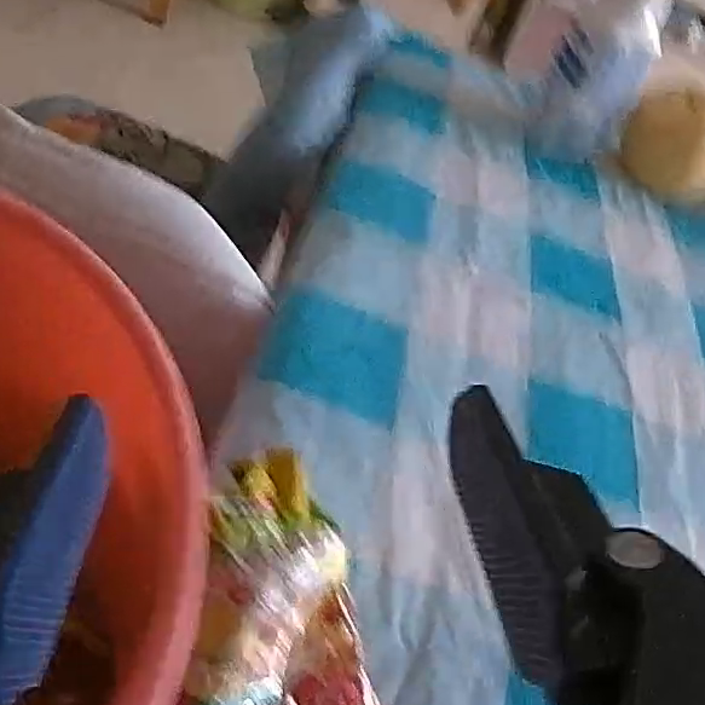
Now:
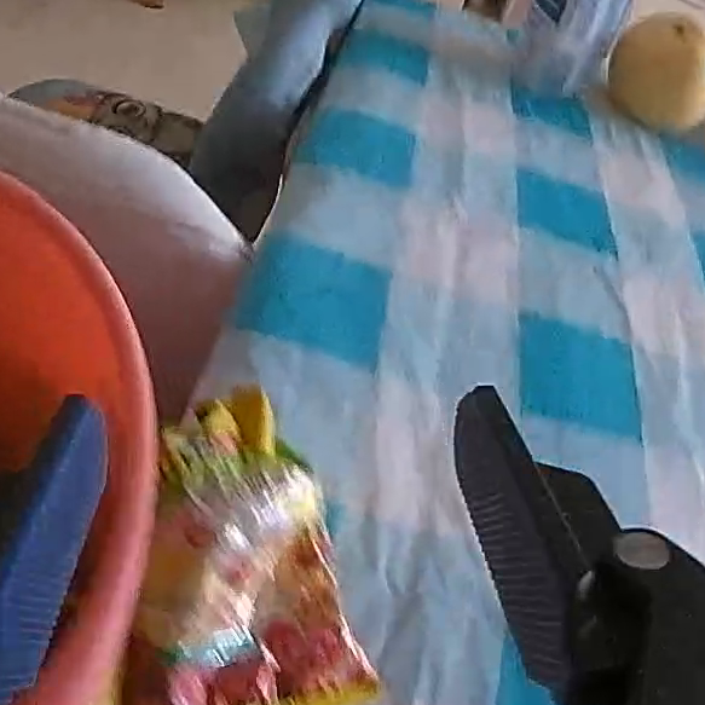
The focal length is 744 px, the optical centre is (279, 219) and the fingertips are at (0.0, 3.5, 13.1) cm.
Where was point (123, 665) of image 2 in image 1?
out of view
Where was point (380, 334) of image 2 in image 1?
[397, 392]
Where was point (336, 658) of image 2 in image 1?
out of view
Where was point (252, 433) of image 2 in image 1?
[286, 493]
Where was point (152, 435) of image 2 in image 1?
[200, 497]
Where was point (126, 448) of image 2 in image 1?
[167, 501]
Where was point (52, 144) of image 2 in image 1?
[77, 176]
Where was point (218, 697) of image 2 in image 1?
out of view
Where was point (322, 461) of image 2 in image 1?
[346, 520]
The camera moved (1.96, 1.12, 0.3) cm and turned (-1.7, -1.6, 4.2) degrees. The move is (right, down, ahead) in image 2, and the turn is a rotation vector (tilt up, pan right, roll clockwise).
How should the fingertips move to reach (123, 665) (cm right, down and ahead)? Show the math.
In image 1: out of view, so can't triangulate
Depth ≈ 13.8 cm
Right of the camera ≈ -3.4 cm
Down from the camera ≈ 9.7 cm
Offset = (right, down, depth) - fingertips = (-3.4, 9.7, 13.8) - (0.0, 3.5, 13.1) = (-3.4, 6.2, 0.7) cm
Between the fingers? no
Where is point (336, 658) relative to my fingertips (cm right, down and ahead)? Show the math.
In image 1: out of view, so can't triangulate
Depth ≈ 16.4 cm
Right of the camera ≈ 1.5 cm
Down from the camera ≈ 11.1 cm
Offset = (right, down, depth) - fingertips = (1.5, 11.1, 16.4) - (0.0, 3.5, 13.1) = (1.5, 7.6, 3.3) cm
Between the fingers? no
